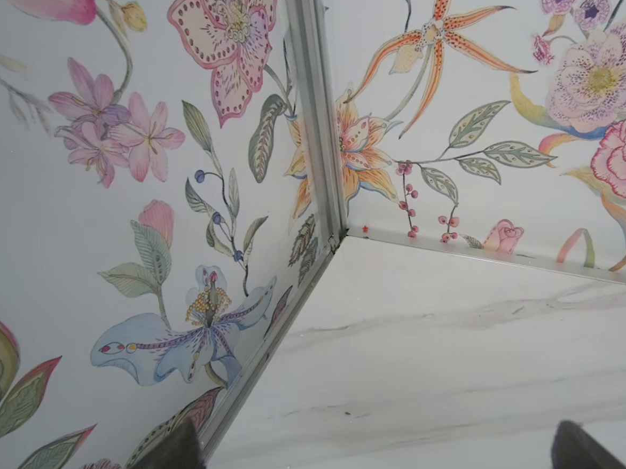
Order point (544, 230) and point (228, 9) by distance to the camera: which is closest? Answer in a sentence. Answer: Pretty sure it's point (228, 9).
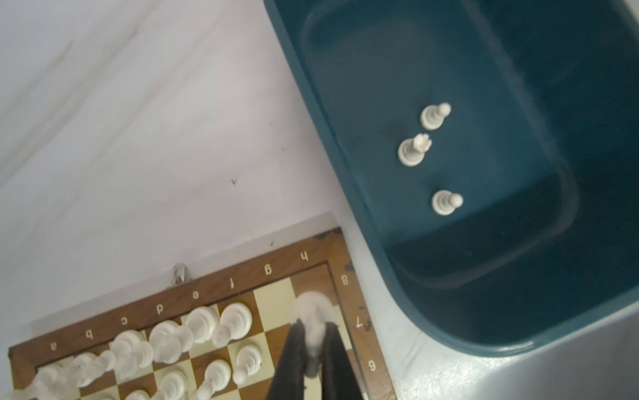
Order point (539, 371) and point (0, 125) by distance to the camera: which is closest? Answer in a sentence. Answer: Pretty sure it's point (539, 371).
